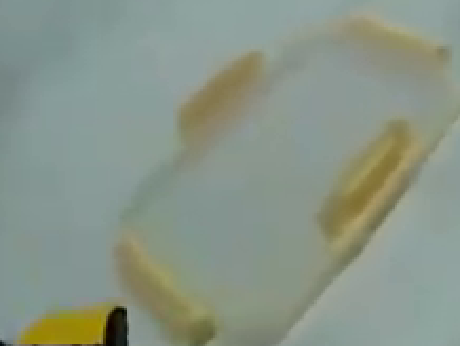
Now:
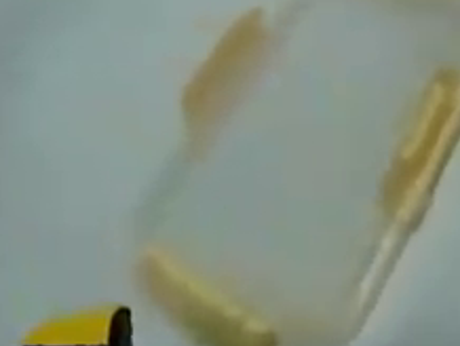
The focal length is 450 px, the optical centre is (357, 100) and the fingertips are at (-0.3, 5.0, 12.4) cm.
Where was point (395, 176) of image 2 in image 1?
[332, 211]
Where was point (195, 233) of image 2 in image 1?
[170, 231]
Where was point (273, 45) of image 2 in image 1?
[263, 88]
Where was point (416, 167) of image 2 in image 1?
[356, 206]
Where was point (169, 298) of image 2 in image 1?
[138, 281]
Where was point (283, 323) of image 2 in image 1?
[226, 318]
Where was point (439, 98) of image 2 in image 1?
[388, 150]
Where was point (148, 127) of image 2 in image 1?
[146, 134]
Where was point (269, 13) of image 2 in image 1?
[267, 59]
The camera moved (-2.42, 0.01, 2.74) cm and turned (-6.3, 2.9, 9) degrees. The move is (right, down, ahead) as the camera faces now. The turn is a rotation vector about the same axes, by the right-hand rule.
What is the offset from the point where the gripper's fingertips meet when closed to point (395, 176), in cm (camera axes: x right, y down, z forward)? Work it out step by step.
In image 1: (332, 211)
Lens distortion: small
Without the rotation = (332, 211) rotated by (6.3, -2.9, -9) degrees = (323, 164)
Shift in x = 323 − 395 = -72 px
Pixels from centre = 323 − 357 = -34 px
Depth = (focal length × move right − pixels from centre × move ahead) / shift = (450 × (-2.42) − (-34) × 2.74) / (-72) = (-1089 − (-93.16)) / (-72) = -995.84 / (-72) = 13.8 cm
Right of the camera = (x − centre x) × depth / focal length = (395 − 357) × 13.8 / 450 = 1.2 cm
Down from the camera = (y − centre y) × depth / focal length = (176 − 100) × 13.8 / 450 = 2.3 cm
From the fingertips = (right, down, depth) − fingertips = (1.2, 2.3, 13.8) − (-0.3, 5.0, 12.4) = (1.5, -2.7, 1.4) cm
Is that point where the fingertips would close? no
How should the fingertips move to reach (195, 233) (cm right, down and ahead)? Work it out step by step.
In image 1: (170, 231)
Lens distortion: too large to triangulate
Depth by eye ≈ 17.6 cm
Right of the camera ≈ -6.9 cm
Down from the camera ≈ 5.6 cm
From the fingertips = (right, down, depth) − fingertips = (-6.9, 5.6, 17.6) − (-0.3, 5.0, 12.4) = (-6.6, 0.6, 5.2) cm
Is that point where the fingertips would close? no
